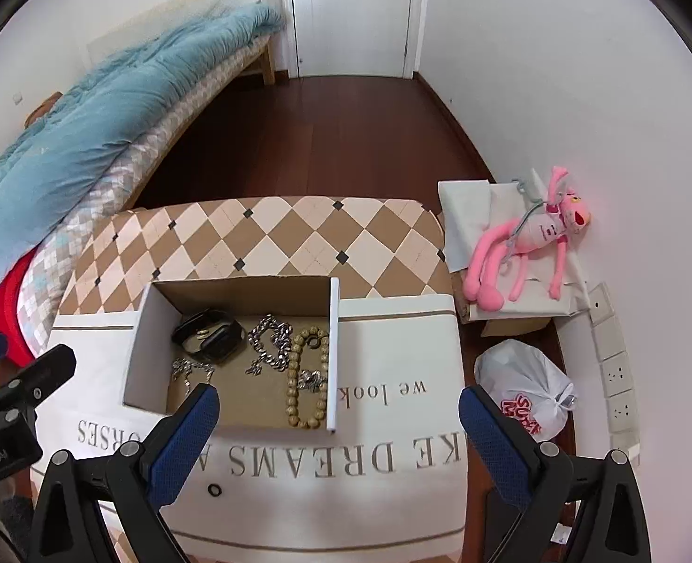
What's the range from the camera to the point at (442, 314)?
11.6 inches
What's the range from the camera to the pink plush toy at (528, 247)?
25.2 inches
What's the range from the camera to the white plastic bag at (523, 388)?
20.7 inches
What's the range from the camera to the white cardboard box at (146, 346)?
8.4 inches
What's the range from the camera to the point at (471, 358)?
28.2 inches
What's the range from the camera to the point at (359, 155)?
47.4 inches
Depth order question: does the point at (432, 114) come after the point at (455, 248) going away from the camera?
Yes
